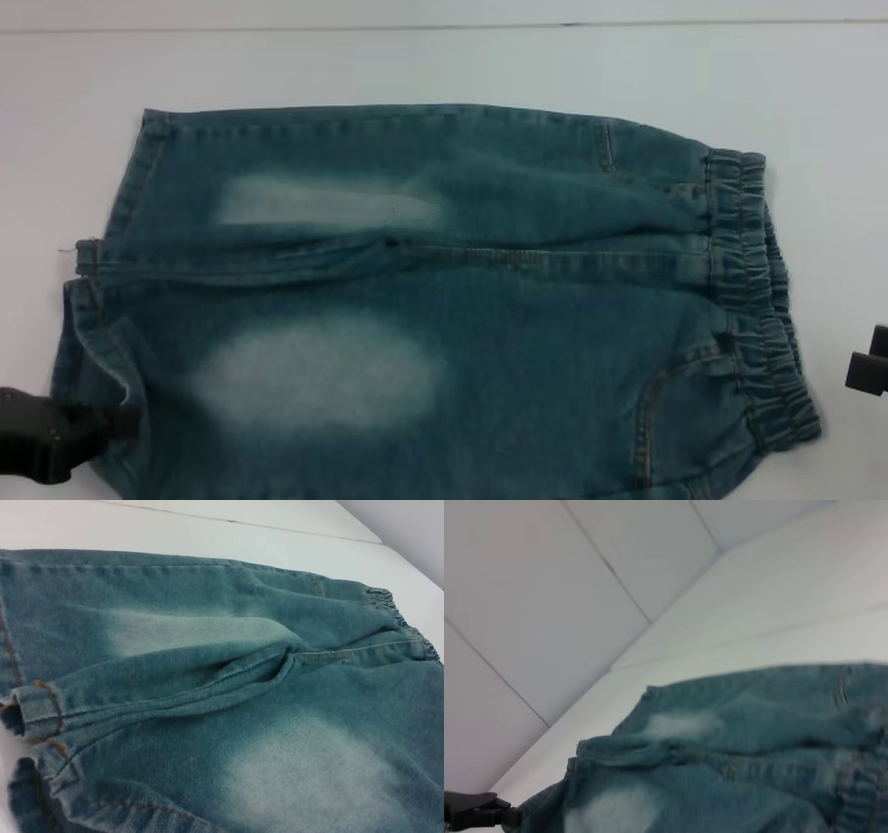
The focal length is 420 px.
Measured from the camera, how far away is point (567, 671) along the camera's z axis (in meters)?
1.026

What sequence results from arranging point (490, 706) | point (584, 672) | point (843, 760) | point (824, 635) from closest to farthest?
point (843, 760), point (824, 635), point (490, 706), point (584, 672)

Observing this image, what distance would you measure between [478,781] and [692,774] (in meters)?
0.640

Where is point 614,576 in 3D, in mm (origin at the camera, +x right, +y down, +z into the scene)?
(-148, -243, 1115)

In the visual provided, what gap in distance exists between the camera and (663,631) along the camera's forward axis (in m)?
1.032

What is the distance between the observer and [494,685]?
93.2cm

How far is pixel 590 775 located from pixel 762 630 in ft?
1.124

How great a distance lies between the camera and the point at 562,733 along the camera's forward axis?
0.876 m

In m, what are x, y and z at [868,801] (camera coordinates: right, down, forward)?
(0.133, 0.089, 0.283)

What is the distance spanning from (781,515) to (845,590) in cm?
61.1

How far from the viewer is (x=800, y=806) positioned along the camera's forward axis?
31.7 cm

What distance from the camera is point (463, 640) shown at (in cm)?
90.3

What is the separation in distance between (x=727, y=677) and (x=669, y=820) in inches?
9.05

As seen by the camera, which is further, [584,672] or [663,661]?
[584,672]

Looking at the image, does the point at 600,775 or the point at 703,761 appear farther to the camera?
the point at 600,775

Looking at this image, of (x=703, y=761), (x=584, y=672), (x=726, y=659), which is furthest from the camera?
(x=584, y=672)

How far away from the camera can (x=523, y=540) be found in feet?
3.224

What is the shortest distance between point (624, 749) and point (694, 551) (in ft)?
2.797

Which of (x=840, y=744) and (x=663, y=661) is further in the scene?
(x=663, y=661)

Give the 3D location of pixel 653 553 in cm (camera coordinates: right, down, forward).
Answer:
(-4.6, -32.3, 119.0)

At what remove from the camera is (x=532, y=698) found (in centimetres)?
97.6

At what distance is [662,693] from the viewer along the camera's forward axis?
27.25 inches

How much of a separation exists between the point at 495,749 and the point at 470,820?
1.388 ft
